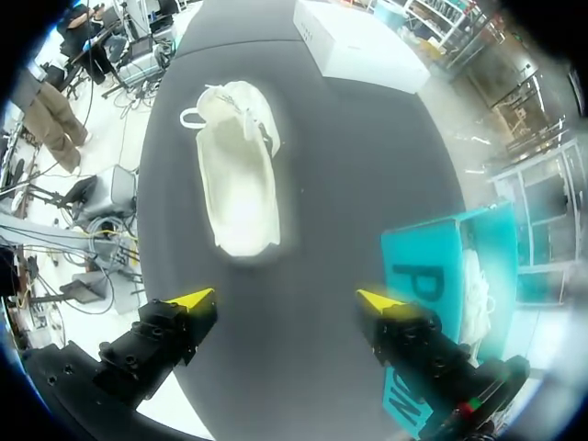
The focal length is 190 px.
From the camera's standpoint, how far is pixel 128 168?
0.98m

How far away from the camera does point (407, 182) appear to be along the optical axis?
1.052 feet

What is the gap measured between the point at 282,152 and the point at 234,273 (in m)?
0.20

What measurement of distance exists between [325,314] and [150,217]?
0.32 meters

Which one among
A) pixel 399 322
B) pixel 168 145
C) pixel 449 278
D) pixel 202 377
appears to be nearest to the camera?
pixel 399 322

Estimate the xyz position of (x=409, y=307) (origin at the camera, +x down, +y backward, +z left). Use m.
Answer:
(0.040, -0.072, -0.057)

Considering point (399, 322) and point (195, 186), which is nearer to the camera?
point (399, 322)

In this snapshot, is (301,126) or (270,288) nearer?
(270,288)

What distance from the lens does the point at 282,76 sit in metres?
0.33

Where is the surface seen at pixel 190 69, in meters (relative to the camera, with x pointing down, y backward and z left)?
(-0.374, -0.316, 0.237)

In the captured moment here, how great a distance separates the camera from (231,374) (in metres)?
0.24

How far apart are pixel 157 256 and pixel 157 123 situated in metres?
0.26

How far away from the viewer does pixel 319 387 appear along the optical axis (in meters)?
0.25

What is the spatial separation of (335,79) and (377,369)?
61.4 centimetres

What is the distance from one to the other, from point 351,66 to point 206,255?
0.47 m

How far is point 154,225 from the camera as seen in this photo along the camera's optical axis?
0.26 m

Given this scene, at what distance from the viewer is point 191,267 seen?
0.850ft

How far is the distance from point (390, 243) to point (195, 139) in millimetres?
366

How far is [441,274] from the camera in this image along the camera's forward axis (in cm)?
16.5

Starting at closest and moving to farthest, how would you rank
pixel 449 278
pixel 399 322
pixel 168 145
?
pixel 399 322 → pixel 449 278 → pixel 168 145

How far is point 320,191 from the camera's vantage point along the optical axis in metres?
0.30

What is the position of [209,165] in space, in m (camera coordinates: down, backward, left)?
(-0.063, -0.196, 0.087)
